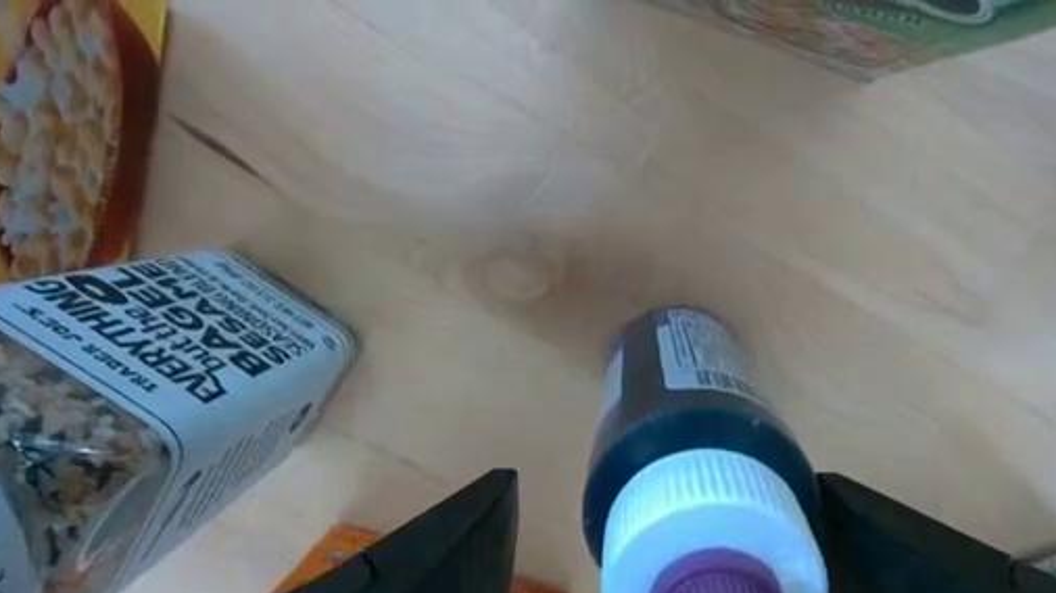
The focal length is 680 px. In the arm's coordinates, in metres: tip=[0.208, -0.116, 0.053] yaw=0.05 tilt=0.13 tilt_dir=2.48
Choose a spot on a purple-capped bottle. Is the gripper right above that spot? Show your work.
Purple-capped bottle: pixel (681, 491)
Spot straight below the gripper: (661, 500)
Gap right in the image ≈ 0.003 m
Gap up in the image ≈ 0.014 m
Image right, in the arm's axes = (cos(yaw), sin(yaw)) = (cos(0.05), sin(0.05)) = (0.999, 0.050)
Image up, in the arm's axes = (-sin(yaw), cos(yaw)) = (-0.050, 0.999)
Move = gap right × image right + gap up × image up = 0.003 × (0.999, 0.050) + 0.014 × (-0.050, 0.999) = (0.002, 0.014) m
Goal = tip + move = (0.208, -0.116) + (0.002, 0.014) = (0.210, -0.102) m
Distance to move = √(0.002² + 0.014²) = 0.014 m
Lined up (within 0.02 m)? 0.014 < 0.02, so yes
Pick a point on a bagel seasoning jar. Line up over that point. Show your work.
Bagel seasoning jar: pixel (94, 418)
Spot straight below the gripper: (661, 500)
Gap right in the image ≈ -0.082 m
Gap up in the image ≈ 0.017 m
Image right, in the arm's axes = (cos(yaw), sin(yaw)) = (cos(0.05), sin(0.05)) = (0.999, 0.050)
Image up, in the arm's axes = (-sin(yaw), cos(yaw)) = (-0.050, 0.999)
Move = gap right × image right + gap up × image up = -0.082 × (0.999, 0.050) + 0.017 × (-0.050, 0.999) = (-0.083, 0.013) m
Goal = tip + move = (0.208, -0.116) + (-0.083, 0.013) = (0.125, -0.103) m
Distance to move = √((-0.083)² + 0.013²) = 0.084 m
Already lined up (within 0.02 m)? 0.084 ≥ 0.02, so no
